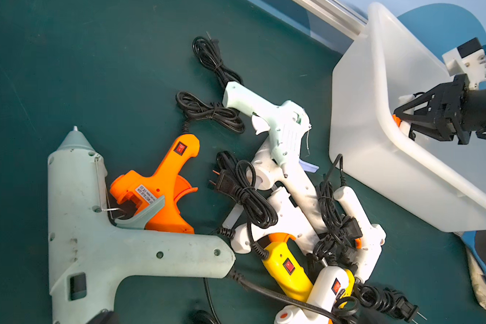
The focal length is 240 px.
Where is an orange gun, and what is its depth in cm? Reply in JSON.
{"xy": [133, 187], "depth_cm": 22.7}
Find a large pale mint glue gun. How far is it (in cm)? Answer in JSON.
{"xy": [99, 252], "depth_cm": 18.2}
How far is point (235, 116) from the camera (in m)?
0.319
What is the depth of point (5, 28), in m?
0.244
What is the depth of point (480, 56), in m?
0.363
